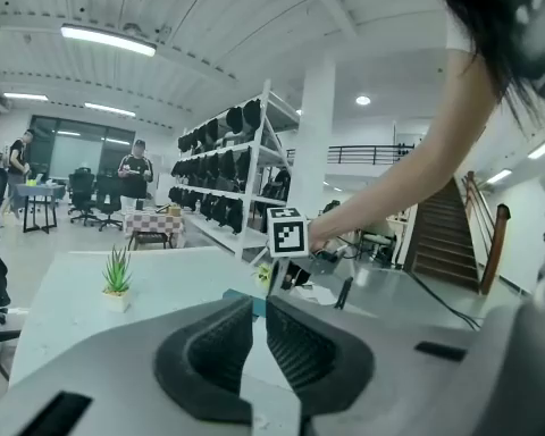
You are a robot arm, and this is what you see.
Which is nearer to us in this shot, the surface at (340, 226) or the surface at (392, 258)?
surface at (340, 226)
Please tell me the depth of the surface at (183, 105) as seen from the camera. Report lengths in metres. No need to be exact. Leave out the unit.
3.2
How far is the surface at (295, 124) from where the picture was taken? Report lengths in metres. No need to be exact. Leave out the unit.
1.7
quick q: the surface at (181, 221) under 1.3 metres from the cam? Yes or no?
no
